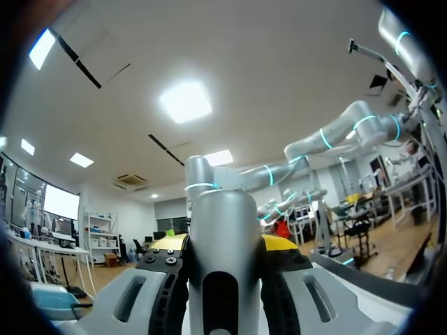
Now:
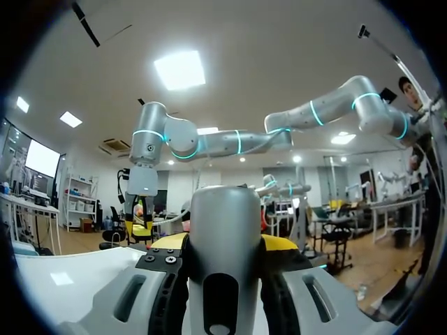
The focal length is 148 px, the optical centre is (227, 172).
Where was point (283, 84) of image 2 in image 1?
[283, 98]
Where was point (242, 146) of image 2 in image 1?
[273, 179]
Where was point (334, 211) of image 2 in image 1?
[352, 205]
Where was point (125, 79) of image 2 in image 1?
[132, 117]
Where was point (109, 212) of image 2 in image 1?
[132, 245]
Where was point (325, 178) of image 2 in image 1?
[337, 175]
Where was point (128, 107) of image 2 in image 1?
[139, 143]
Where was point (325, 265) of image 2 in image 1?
[352, 259]
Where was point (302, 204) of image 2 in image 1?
[321, 208]
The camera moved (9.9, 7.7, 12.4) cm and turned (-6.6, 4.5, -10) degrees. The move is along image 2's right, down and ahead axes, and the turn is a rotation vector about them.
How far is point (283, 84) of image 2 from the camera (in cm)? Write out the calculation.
In image 1: (283, 98)
Lens distortion: too large to triangulate
Depth by eye ~ 182.4 cm
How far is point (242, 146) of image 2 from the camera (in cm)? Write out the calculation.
In image 1: (273, 179)
Lens distortion: small
Without the rotation = (273, 179) rotated by (6.6, -4.5, 10) degrees = (260, 169)
Shift in y = 169 - 146 = 23 px
Pixels from centre = 169 - 172 = -3 px
Depth = (focal length * move down - pixels from centre * move ahead) / shift = (148 * 7.7 - (-3) * 12.4) / 23 = (1139.6 - (-37.2)) / 23 = 1176.8 / 23 = 51.2 cm
